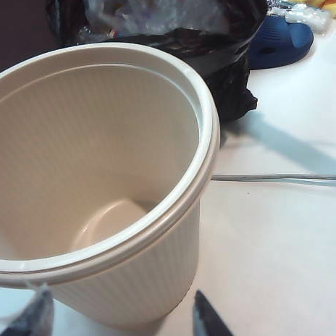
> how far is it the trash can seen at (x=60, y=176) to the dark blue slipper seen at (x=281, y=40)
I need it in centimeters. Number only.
51.6
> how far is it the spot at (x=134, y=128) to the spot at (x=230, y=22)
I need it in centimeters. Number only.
16.6
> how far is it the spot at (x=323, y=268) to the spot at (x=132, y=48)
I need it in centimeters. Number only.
35.2
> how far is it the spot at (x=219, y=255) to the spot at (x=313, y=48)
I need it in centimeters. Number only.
50.2
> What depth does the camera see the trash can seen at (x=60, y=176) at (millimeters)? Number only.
415
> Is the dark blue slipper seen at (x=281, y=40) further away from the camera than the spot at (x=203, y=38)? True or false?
true
